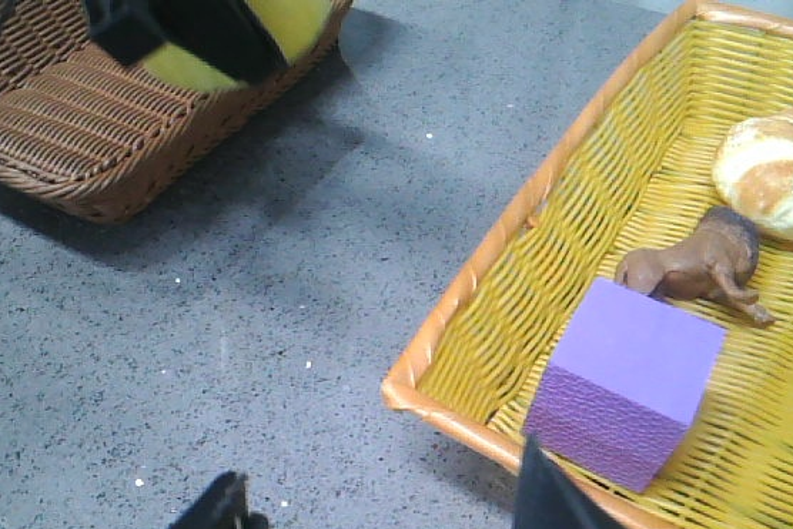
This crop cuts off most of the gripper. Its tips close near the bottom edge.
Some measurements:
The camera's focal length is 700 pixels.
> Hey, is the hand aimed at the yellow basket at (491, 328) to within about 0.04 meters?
No.
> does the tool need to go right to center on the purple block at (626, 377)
Yes.
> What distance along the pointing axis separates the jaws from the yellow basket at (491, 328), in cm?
~22.5 centimeters.
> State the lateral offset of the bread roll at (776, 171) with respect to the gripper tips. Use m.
0.225 meters to the right.
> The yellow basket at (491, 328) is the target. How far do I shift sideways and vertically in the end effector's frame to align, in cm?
5.4 centimeters to the right, 5.1 centimeters down.
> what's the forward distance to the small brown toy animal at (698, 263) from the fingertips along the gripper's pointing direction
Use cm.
~27.4 centimeters.
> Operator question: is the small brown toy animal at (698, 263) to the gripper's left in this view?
No.
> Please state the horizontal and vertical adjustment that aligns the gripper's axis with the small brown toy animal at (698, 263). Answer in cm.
17.1 centimeters to the right, 3.2 centimeters down.
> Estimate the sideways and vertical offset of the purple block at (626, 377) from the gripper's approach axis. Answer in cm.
10.1 centimeters to the right, 5.1 centimeters down.
